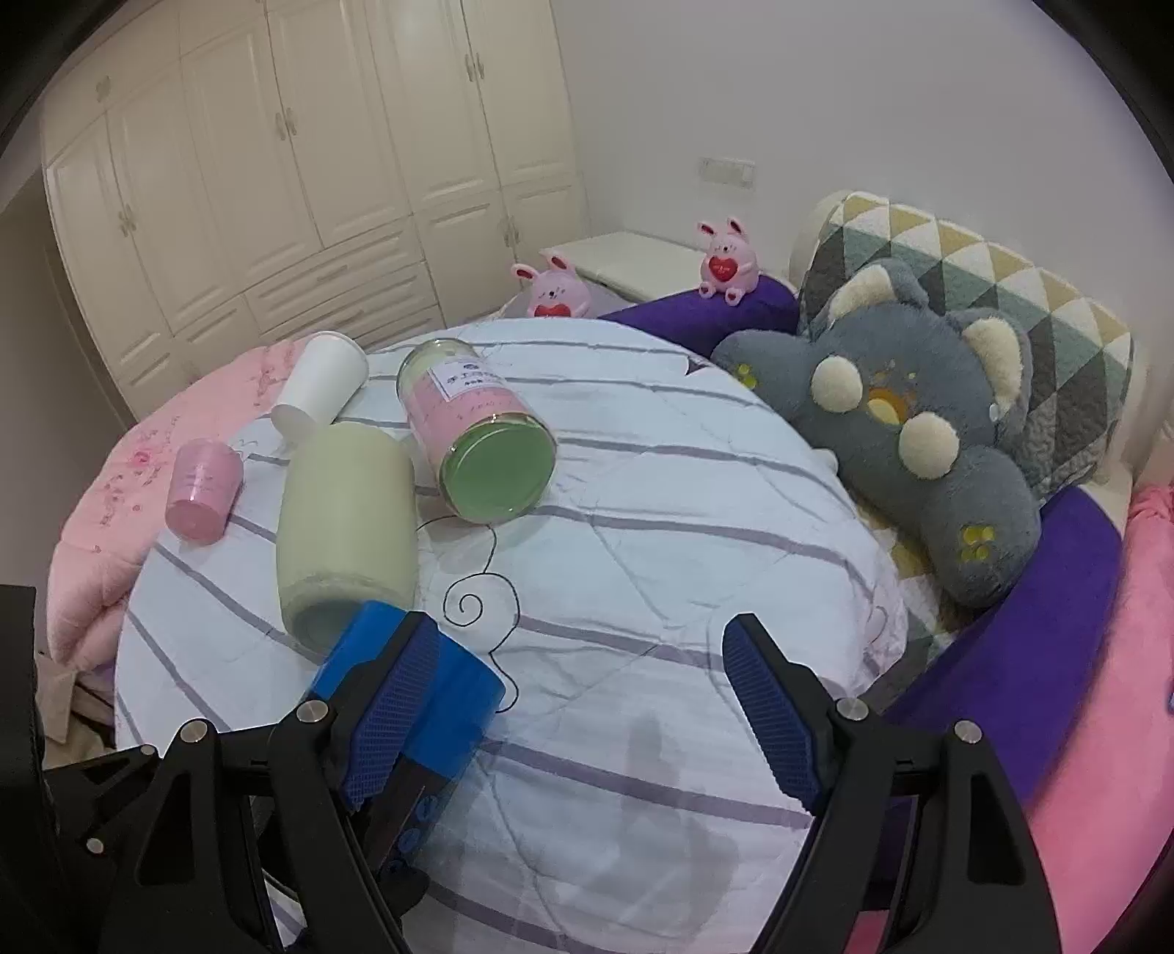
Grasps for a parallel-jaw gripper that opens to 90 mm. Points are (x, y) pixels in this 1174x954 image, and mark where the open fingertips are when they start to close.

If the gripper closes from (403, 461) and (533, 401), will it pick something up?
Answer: Yes

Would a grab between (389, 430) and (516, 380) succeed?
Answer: Yes

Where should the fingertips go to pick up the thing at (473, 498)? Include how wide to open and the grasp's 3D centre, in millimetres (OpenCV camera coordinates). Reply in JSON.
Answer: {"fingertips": [[396, 443], [514, 385]], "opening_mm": 84, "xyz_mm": [-76, -56, 270]}

